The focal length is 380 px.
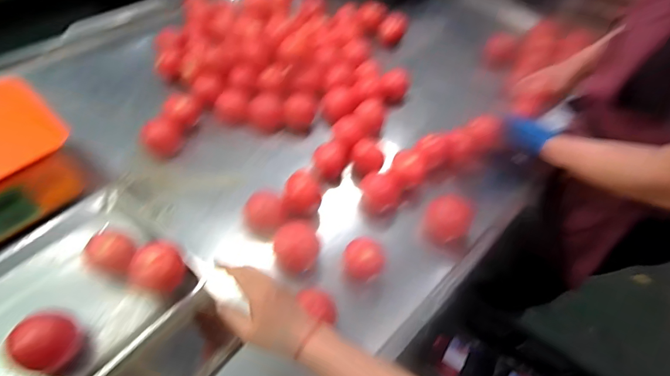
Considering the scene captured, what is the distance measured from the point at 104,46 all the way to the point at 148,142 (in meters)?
0.479

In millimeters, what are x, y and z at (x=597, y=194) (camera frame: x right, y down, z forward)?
(535, 13, 770)

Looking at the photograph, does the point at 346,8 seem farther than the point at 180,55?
Yes

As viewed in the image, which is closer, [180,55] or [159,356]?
[159,356]

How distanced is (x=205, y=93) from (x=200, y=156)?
0.154 m

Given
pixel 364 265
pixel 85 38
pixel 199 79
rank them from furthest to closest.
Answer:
pixel 85 38, pixel 199 79, pixel 364 265

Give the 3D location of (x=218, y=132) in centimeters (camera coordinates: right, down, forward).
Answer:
(-25.7, -12.2, 83.3)

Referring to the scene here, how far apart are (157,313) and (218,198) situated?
28.8 cm

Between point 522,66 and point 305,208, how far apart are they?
2.332ft

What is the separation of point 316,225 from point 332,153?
0.519 ft

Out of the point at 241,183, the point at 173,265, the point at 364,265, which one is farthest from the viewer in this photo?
the point at 241,183

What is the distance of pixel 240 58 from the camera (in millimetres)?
889

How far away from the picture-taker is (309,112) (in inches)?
34.01

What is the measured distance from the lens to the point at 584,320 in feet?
4.527

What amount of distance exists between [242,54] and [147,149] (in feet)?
1.033

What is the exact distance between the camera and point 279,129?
33.31 inches

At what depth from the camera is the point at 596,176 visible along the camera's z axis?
60.2cm

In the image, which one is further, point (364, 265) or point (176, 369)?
point (364, 265)

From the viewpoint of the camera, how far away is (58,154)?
2.249ft

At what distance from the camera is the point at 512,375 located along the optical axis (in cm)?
111.1

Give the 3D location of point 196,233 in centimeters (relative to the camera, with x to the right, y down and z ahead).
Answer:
(-25.8, 8.6, 70.7)

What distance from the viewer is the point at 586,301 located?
1.378 meters

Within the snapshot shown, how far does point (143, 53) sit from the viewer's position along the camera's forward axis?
1012 millimetres
